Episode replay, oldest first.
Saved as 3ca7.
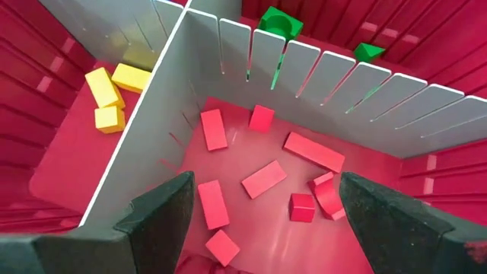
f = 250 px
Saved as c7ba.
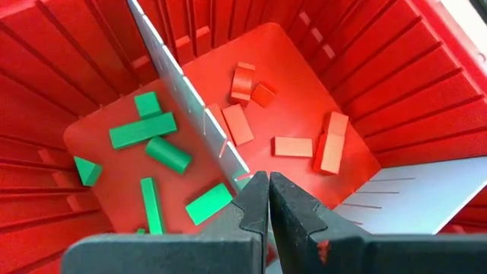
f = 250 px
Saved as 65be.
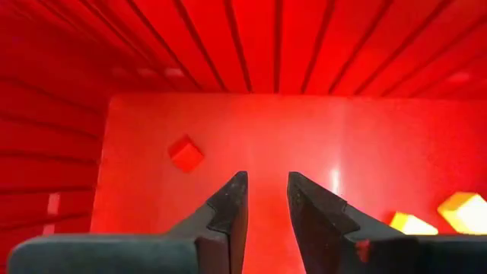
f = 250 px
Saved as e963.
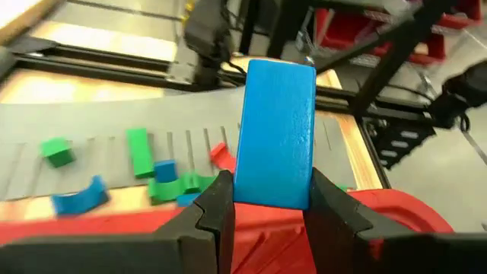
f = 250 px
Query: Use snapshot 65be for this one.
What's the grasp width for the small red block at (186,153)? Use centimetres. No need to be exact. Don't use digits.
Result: Four centimetres
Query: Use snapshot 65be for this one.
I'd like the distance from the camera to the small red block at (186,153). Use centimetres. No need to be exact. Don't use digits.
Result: Thirty centimetres
